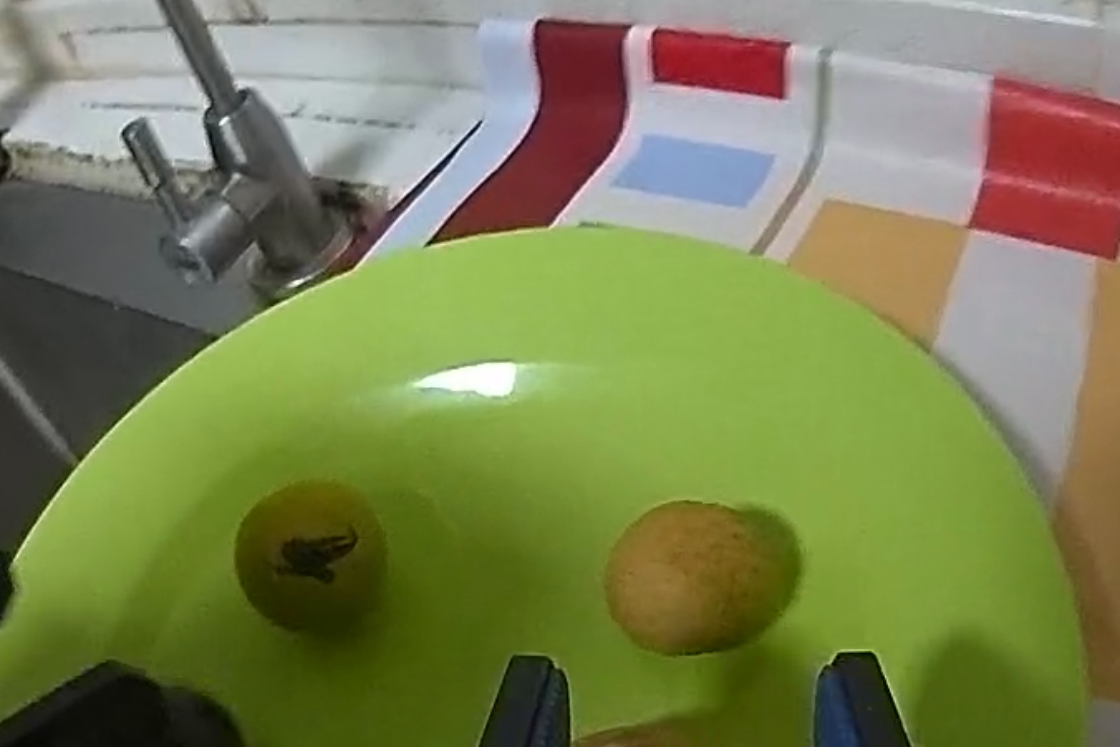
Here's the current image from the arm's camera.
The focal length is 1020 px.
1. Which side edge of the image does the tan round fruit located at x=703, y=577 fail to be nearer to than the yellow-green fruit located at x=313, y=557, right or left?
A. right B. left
B.
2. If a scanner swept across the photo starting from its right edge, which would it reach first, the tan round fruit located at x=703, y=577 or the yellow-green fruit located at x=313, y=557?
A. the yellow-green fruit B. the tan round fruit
B.
